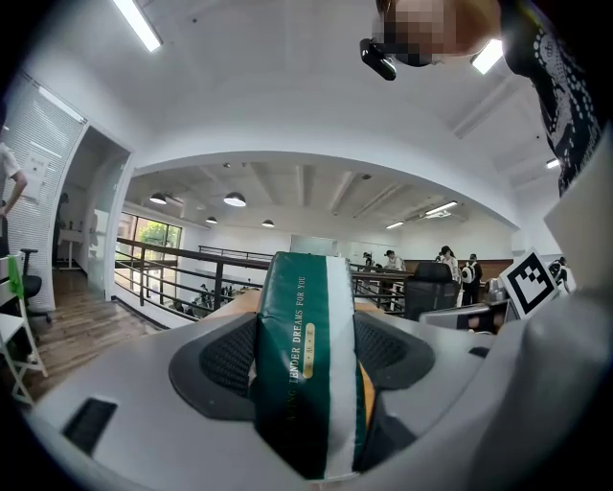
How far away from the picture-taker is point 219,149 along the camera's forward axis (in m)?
1.399

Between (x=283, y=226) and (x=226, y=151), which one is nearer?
(x=226, y=151)

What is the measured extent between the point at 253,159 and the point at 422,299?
7.596ft

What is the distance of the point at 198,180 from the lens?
4.646 metres

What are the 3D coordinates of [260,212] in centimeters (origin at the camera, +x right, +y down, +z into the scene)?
(-224.7, -151.8, 689.7)

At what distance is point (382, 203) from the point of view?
5.321 metres

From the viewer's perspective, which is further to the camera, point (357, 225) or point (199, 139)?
point (357, 225)

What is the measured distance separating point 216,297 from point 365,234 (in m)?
6.977

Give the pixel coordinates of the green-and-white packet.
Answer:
(299, 369)

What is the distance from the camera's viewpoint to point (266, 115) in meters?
1.479

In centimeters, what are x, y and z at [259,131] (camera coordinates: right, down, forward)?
(-55.5, -133.5, 143.7)

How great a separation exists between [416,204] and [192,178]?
872.9 cm

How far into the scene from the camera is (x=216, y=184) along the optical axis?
503.1 cm

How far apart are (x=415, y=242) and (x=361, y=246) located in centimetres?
251.5

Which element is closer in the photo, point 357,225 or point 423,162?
point 423,162

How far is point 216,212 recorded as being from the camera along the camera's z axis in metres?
6.588

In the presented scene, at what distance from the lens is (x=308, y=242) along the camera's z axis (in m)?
7.475

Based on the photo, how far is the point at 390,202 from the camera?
203.14 inches
